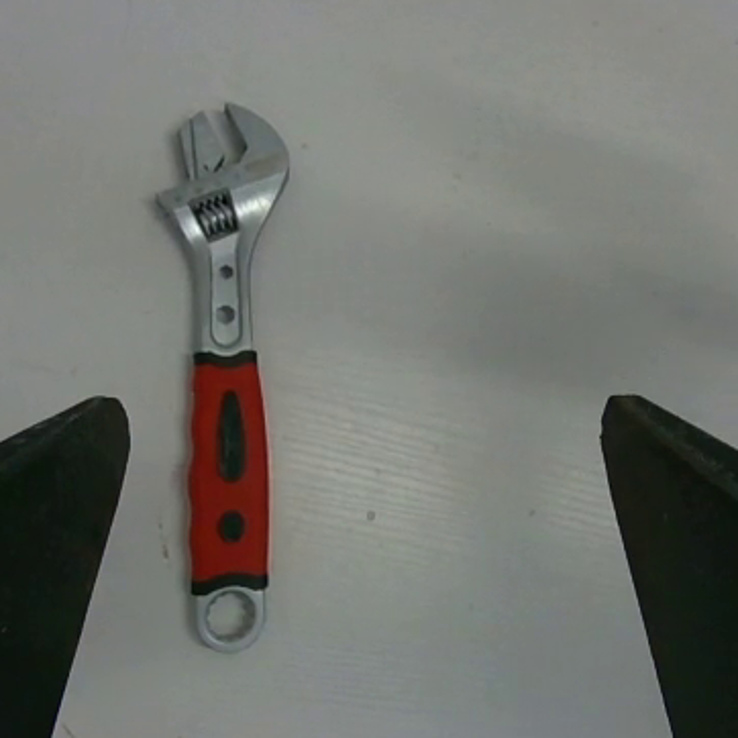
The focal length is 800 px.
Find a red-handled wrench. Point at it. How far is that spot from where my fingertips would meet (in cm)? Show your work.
Where the fingertips would meet: at (361, 412), depth ≈ 14.9 cm
Red-handled wrench: at (221, 206), depth ≈ 37.6 cm
Ahead = object depth - fingertip depth = 37.6 - 14.9 = 22.7 cm
Right of the fingertips ≈ -7.5 cm
Down from the fingertips ≈ -7.2 cm
Distance = √(ahead² + right² + down²) = √(22.7² + (-7.5)² + (-7.2)²) = 25.0 cm
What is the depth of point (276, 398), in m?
0.380
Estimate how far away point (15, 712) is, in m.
0.107
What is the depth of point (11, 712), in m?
0.106
